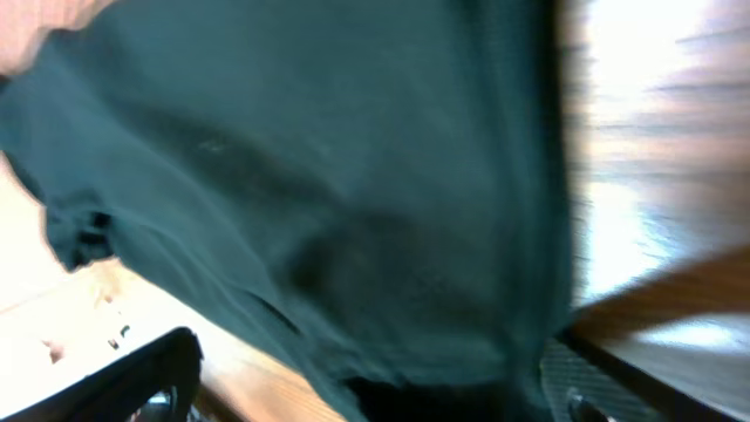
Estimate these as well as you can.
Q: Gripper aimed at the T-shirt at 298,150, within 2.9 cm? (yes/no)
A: No.
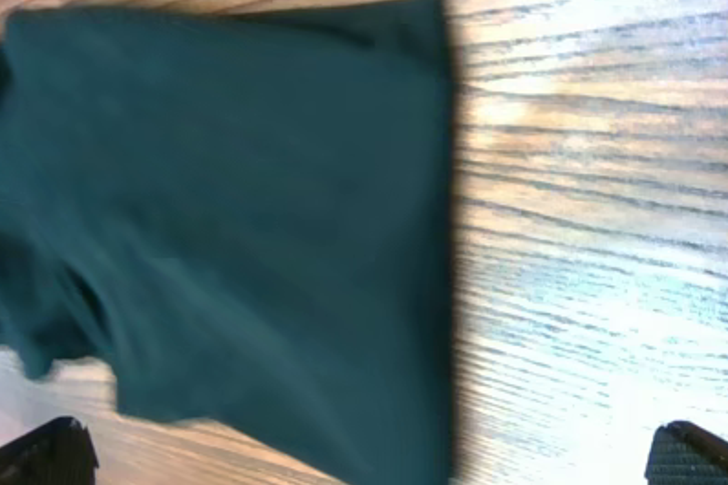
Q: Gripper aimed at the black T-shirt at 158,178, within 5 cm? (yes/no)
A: No.
